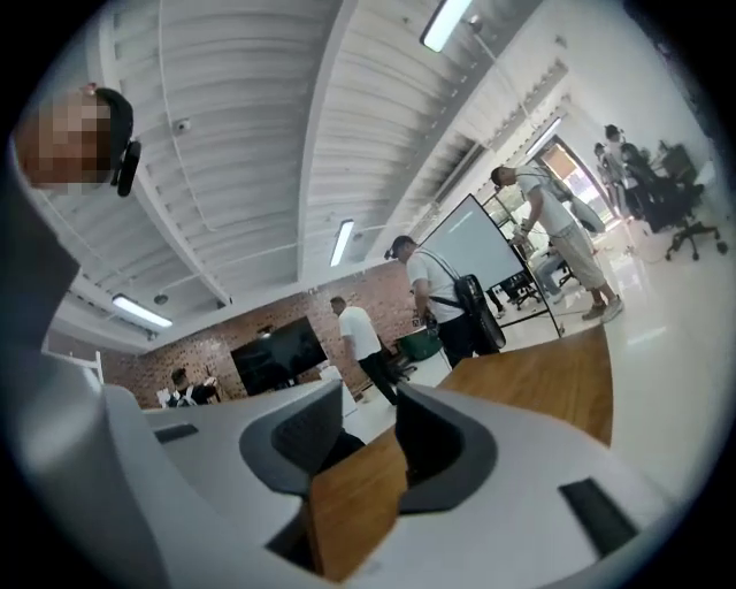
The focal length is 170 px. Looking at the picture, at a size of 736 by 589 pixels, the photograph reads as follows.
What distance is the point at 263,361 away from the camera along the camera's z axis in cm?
206.4

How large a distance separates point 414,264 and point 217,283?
304.1 cm

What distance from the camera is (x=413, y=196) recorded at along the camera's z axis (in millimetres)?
3160

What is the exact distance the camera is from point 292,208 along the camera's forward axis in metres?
2.070

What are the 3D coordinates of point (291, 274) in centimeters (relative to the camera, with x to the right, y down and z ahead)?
(-157.9, -35.0, 343.7)

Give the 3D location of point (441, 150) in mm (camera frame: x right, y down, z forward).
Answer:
(1215, -2322, 2255)

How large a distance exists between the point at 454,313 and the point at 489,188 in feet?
16.624

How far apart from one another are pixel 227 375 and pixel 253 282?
175.2cm

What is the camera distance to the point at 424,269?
42.00 inches

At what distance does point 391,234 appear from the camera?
405.9cm

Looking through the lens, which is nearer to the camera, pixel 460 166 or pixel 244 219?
pixel 244 219

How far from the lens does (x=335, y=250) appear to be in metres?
2.755

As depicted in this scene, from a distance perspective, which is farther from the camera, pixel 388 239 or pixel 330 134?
pixel 388 239

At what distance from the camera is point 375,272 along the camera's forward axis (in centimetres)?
422.7

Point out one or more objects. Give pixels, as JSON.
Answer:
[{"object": "table", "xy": [553, 380]}]

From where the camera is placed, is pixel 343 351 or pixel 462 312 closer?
pixel 462 312

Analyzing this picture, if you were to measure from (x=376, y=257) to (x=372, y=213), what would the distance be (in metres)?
1.527

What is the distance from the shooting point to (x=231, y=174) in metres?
1.231
